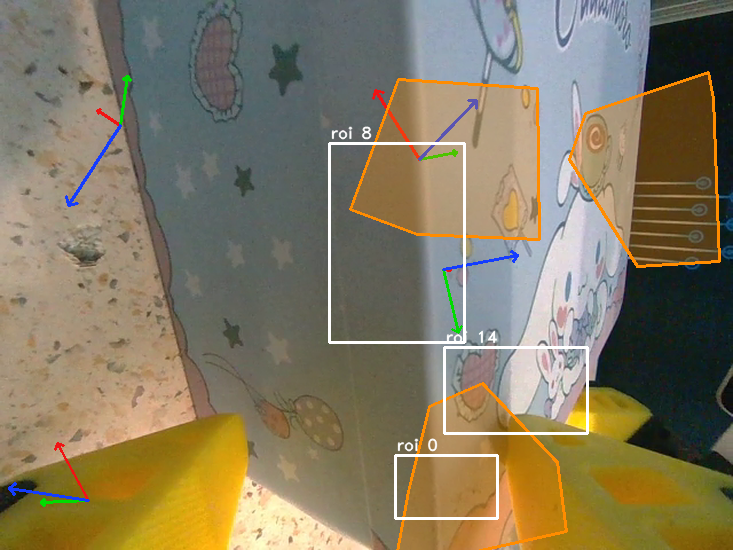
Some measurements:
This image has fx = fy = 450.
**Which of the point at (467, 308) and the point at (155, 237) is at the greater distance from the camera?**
point at (155, 237)

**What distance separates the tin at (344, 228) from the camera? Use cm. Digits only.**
6.0

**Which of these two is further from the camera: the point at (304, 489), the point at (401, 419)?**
point at (304, 489)

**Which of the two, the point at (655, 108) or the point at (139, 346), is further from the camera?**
point at (655, 108)

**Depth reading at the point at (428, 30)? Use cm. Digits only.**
4.9

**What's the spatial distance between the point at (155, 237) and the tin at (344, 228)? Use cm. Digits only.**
6.0

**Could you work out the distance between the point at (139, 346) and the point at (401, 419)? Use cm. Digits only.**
6.9

